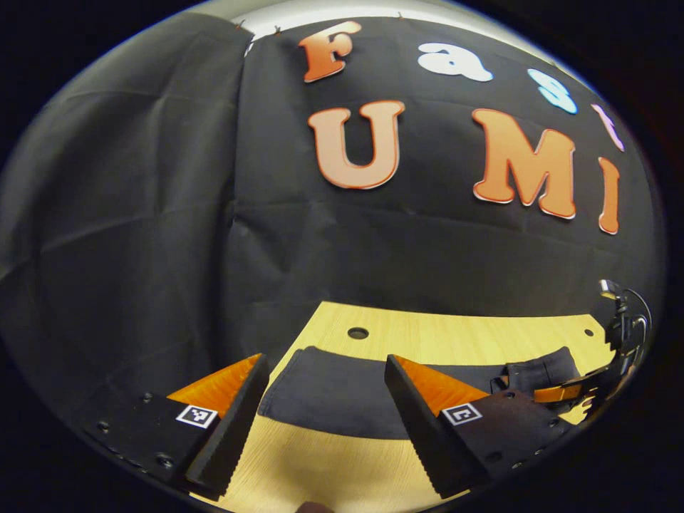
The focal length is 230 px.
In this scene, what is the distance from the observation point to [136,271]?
1.301 feet

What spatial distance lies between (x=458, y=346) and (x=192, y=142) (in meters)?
0.966

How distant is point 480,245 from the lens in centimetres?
57.9

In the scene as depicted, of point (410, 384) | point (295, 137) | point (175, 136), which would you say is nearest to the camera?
point (410, 384)

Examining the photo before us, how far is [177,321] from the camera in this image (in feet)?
1.677

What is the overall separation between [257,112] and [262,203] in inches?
15.43

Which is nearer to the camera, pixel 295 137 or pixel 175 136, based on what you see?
pixel 175 136

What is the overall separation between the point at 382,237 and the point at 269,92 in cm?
71.3

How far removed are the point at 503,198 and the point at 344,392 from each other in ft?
2.199

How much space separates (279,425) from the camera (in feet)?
0.796

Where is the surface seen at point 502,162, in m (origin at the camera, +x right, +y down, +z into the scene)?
(0.467, -0.305, 0.480)

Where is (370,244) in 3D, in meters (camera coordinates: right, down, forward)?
(0.087, -0.043, 0.681)

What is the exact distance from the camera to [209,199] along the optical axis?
1.976ft

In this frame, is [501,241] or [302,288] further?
[302,288]

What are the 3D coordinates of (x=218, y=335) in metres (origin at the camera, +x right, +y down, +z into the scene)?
(-0.438, 0.323, 0.682)

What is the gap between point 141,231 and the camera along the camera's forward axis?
40.7 centimetres

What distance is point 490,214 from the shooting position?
0.543m

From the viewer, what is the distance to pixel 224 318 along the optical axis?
715 mm

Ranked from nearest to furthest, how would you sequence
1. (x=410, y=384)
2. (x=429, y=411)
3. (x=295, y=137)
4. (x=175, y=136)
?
(x=429, y=411) → (x=410, y=384) → (x=175, y=136) → (x=295, y=137)

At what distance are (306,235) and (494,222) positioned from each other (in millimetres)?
590

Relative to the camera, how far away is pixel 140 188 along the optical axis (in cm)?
38.4

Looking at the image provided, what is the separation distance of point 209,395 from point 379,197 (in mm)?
645

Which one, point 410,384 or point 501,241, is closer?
point 410,384
